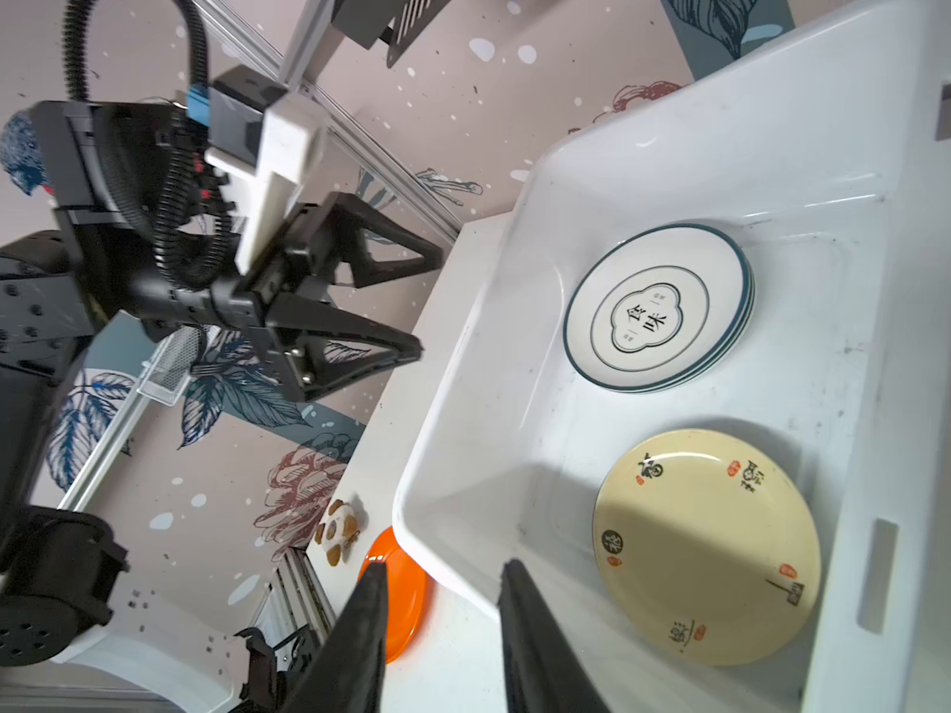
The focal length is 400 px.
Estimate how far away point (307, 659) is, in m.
0.58
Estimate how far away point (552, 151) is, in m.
0.44
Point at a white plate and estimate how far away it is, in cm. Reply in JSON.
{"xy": [657, 310], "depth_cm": 40.7}
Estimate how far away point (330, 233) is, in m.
0.27
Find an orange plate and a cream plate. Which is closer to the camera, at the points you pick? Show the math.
Orange plate: pixel (407, 580), depth ≈ 51.9 cm
Cream plate: pixel (704, 536), depth ≈ 29.9 cm
Depths: 29.9 < 51.9
Answer: cream plate
